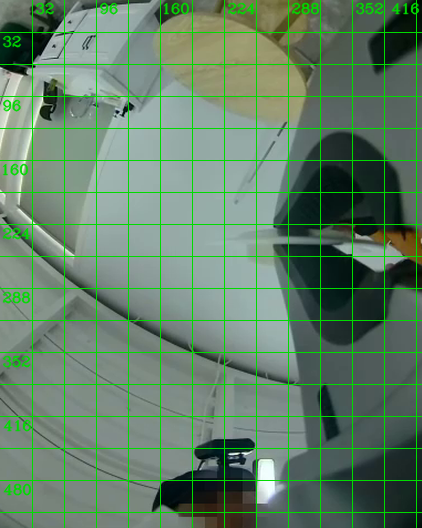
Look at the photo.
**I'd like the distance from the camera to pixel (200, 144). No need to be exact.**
~102 cm

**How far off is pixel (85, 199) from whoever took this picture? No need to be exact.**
~126 cm

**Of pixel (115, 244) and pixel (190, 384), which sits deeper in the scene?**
pixel (190, 384)

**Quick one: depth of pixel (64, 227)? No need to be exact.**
~157 cm

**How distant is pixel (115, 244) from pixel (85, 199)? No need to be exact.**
~54 cm

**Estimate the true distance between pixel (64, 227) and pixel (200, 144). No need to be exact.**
~186 cm

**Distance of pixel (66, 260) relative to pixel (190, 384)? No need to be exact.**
~199 cm

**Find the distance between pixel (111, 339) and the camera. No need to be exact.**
~162 cm

